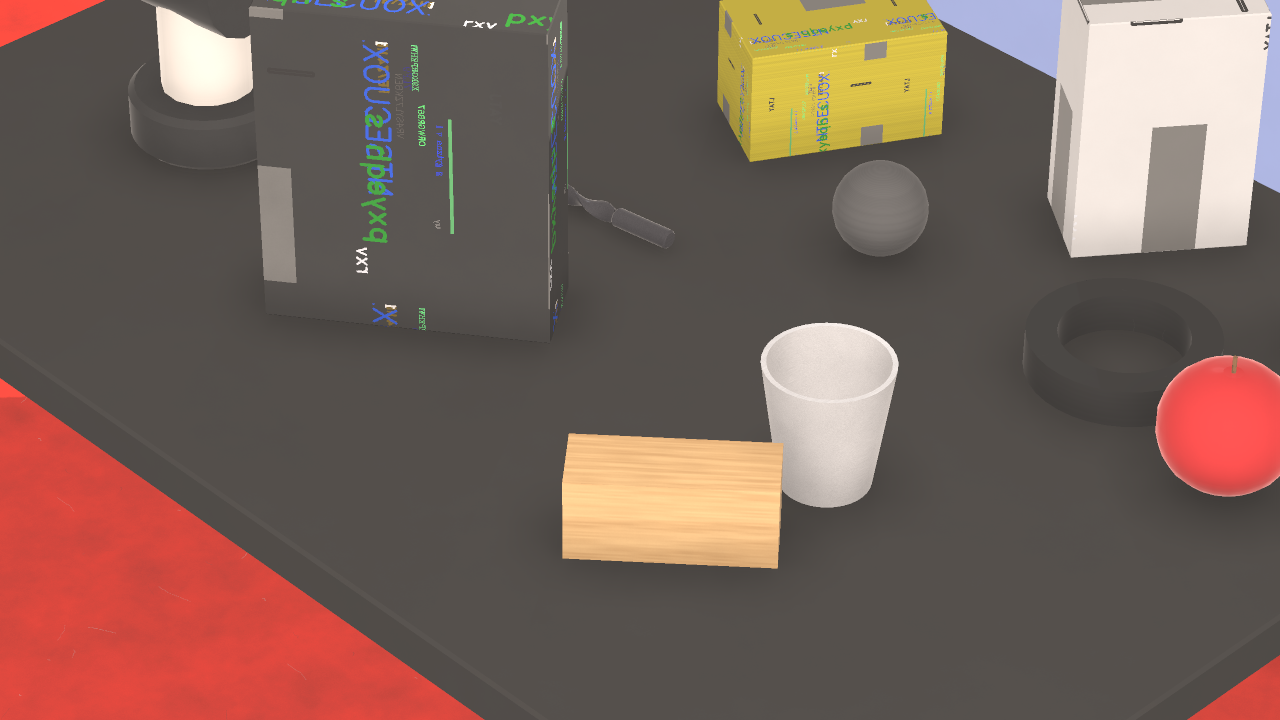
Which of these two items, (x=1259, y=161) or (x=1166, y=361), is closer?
(x=1166, y=361)

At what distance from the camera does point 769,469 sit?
220.0cm

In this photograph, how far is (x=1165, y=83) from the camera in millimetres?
2390

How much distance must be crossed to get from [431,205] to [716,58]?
35.6 cm

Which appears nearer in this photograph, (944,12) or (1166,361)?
(1166,361)

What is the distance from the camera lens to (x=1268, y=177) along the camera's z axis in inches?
118.53

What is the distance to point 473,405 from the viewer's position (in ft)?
7.645

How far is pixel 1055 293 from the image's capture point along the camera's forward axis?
7.813 ft

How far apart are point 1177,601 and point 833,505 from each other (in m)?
0.196

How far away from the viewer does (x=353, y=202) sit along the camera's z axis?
7.691 feet

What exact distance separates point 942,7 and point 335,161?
968 millimetres

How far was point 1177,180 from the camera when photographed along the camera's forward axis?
2.431m

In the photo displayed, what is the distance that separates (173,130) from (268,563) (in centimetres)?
36.5

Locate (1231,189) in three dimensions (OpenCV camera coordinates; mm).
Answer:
(348, -100, 2439)

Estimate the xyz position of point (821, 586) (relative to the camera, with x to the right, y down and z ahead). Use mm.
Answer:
(96, 120, 2201)

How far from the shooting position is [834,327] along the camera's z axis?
2.259 metres

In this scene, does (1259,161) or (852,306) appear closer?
(852,306)
